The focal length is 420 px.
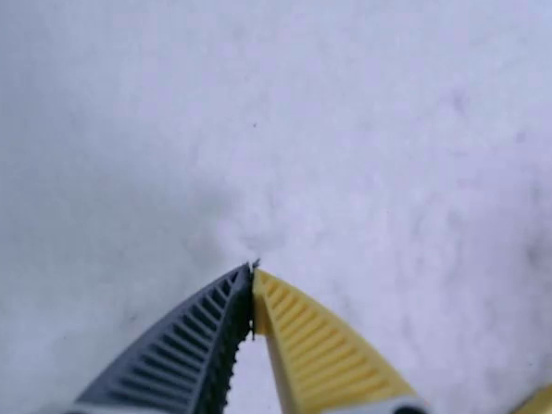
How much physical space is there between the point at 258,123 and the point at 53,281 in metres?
0.093

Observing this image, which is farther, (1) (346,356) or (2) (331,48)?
(2) (331,48)

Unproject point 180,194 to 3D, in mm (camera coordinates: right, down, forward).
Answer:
(-35, -4, 152)

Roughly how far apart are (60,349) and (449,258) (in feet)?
0.478

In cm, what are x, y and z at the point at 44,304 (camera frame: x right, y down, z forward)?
(-8.3, 3.5, 15.1)

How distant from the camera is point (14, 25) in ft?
0.491

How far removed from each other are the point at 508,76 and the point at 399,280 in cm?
8.6

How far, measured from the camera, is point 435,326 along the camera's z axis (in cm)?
15.6

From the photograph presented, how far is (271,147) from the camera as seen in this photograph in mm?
154

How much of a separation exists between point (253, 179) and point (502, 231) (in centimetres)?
9.5

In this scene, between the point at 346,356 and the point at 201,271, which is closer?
the point at 346,356

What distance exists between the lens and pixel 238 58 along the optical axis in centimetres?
15.3

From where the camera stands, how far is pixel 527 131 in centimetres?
15.7

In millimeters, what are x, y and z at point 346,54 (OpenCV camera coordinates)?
(26, -56, 154)

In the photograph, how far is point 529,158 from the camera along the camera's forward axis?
157 mm

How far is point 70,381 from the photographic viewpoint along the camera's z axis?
0.496 feet

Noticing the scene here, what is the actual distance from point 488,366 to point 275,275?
0.087 metres

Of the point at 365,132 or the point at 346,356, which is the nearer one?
the point at 346,356

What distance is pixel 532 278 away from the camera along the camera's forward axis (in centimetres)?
15.8

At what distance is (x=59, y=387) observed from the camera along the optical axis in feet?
0.496

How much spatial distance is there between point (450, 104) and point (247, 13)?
8.2cm
